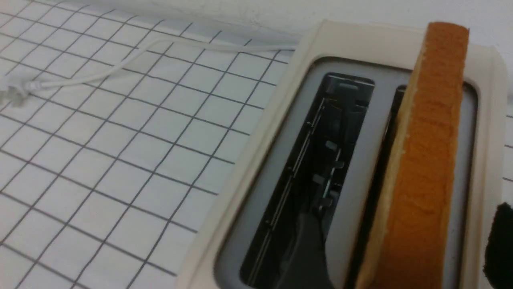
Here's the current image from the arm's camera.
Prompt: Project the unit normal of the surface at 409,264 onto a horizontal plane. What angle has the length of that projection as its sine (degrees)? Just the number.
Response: 6

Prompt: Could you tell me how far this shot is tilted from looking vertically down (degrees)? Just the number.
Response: 38

